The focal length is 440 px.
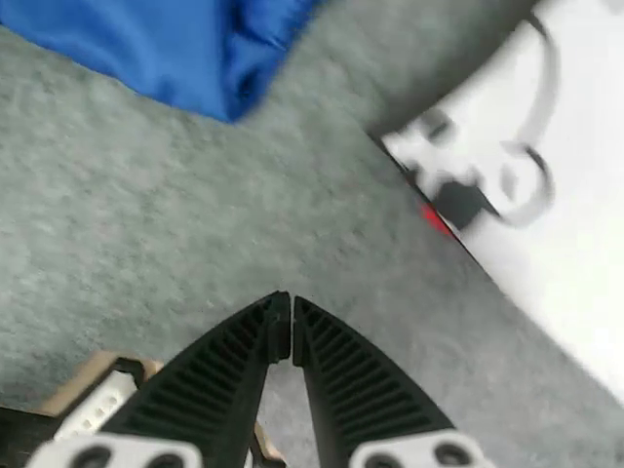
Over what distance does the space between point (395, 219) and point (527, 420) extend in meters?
0.16

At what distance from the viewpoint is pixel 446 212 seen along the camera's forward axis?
0.17m

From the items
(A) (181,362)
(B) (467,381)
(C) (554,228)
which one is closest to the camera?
(A) (181,362)

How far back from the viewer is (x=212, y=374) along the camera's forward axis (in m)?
0.10

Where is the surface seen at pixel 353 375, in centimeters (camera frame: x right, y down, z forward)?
(1.0, 3.2, 9.8)

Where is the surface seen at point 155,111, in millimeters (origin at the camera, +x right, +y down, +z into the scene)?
(-71, -56, 207)

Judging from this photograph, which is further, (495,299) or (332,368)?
(495,299)

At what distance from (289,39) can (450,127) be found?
8.3cm

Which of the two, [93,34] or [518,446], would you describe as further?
[518,446]

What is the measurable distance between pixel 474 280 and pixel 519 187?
0.301 feet

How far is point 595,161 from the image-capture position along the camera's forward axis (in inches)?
6.21

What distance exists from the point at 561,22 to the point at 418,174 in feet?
0.23

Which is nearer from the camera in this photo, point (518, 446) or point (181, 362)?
point (181, 362)

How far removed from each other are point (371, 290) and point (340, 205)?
5.1 cm

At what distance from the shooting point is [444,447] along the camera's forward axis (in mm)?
74

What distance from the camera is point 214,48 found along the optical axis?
178 millimetres

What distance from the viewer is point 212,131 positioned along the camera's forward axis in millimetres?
211

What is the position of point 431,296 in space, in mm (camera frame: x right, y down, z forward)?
(67, 36, 243)

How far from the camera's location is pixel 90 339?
0.24 meters

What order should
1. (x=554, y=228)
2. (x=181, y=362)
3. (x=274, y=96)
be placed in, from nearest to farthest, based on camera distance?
(x=181, y=362) → (x=554, y=228) → (x=274, y=96)

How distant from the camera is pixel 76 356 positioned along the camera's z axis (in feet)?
0.82

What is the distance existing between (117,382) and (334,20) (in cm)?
21.7

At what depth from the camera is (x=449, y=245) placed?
0.23 meters
